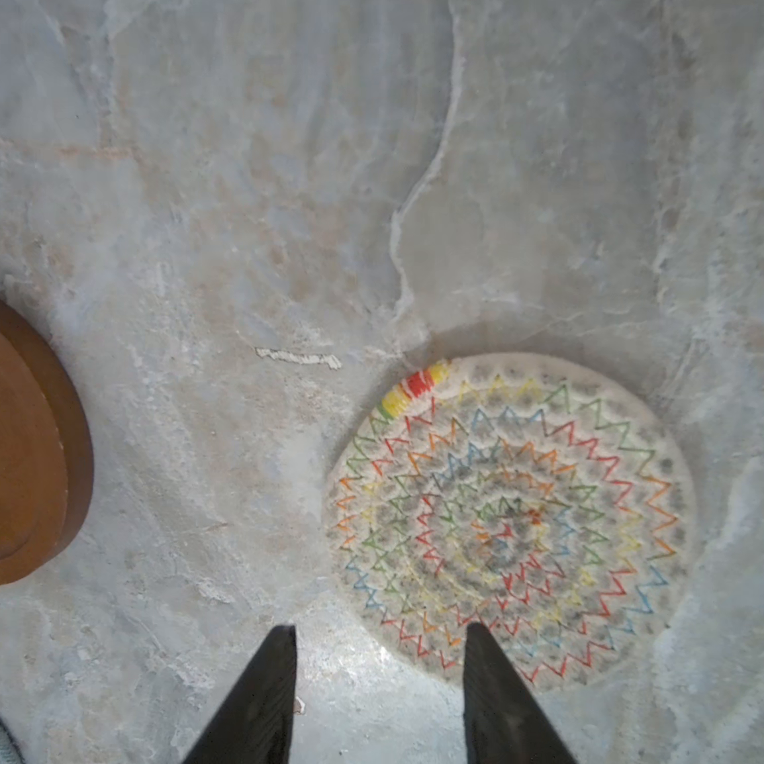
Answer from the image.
[request] Would you say the whitish crochet round coaster at 514,506 is less than 4 cm from the gripper's fingertips?
[A] No [B] Yes
[reply] A
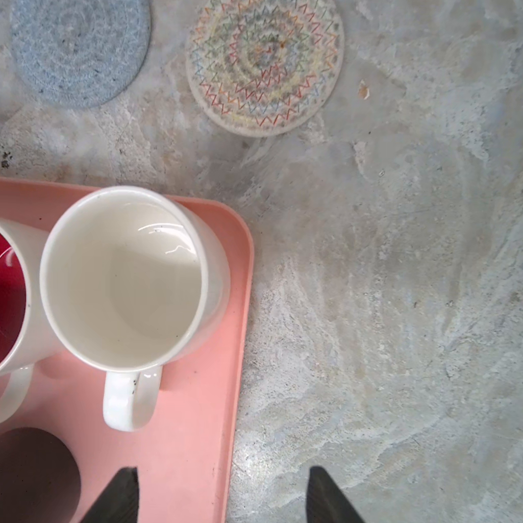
[request] Would you say the whitish crochet coaster at 267,35 is less than 11 cm from the gripper's fingertips?
[A] No [B] Yes
[reply] A
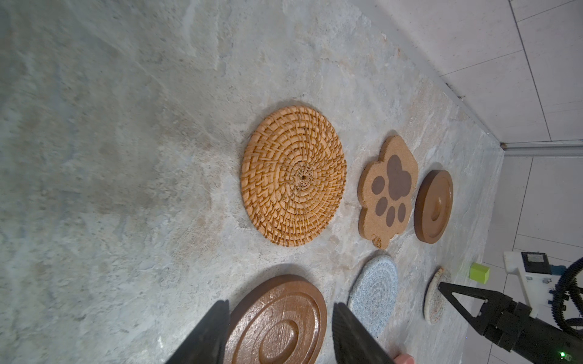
[request] Would you say the rattan coaster at 294,162 is less than 20 cm from the gripper's fingertips?
[A] Yes [B] No
[reply] A
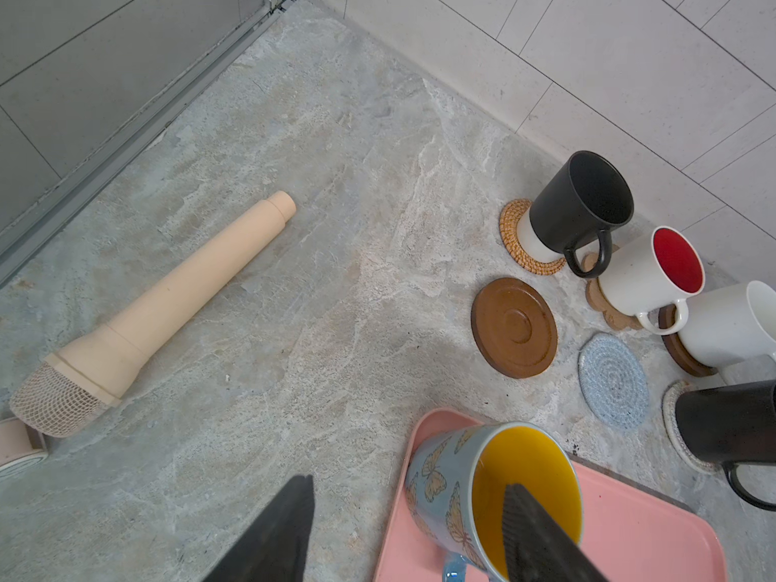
[request] Would you say the light blue cup at 463,469 is less than 6 cm from the gripper's fingertips?
[A] Yes [B] No
[reply] B
